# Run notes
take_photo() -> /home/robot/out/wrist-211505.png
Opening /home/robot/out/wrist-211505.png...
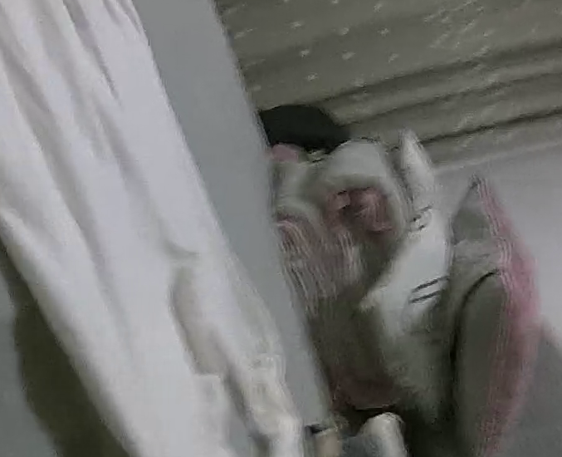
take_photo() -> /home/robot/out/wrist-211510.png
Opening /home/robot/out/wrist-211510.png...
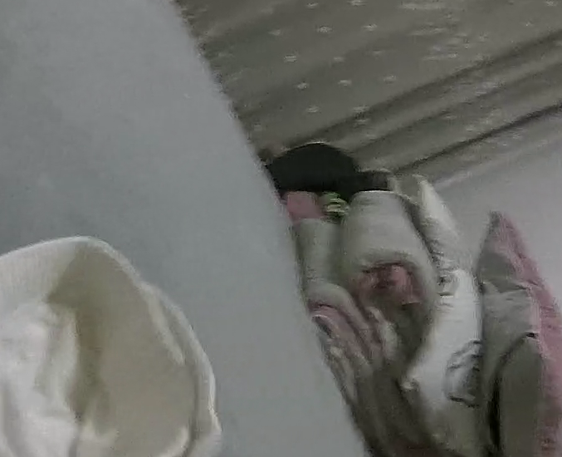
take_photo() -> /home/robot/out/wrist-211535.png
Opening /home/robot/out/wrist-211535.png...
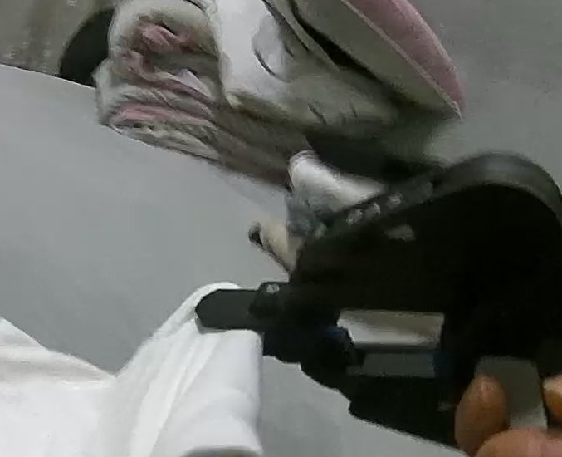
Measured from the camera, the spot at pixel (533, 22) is 1096 millimeters away.
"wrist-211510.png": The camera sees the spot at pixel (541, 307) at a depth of 1185 millimeters.
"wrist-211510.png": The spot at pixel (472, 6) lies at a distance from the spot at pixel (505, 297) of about 1664 millimeters.
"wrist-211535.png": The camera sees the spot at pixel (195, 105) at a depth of 1143 millimeters.
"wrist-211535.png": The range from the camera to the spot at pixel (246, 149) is 1170 millimeters.
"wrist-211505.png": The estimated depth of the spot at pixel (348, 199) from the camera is 1217 millimeters.
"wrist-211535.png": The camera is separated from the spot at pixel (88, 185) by 643 millimeters.
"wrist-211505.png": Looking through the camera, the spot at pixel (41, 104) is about 172 millimeters away.
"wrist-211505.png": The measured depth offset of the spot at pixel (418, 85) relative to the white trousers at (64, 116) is 2439 millimeters.
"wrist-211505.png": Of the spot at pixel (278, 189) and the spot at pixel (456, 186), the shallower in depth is the spot at pixel (278, 189).
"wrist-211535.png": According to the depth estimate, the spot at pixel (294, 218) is 688 millimeters from the camera.
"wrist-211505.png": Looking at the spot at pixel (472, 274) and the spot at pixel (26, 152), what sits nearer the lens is the spot at pixel (26, 152).
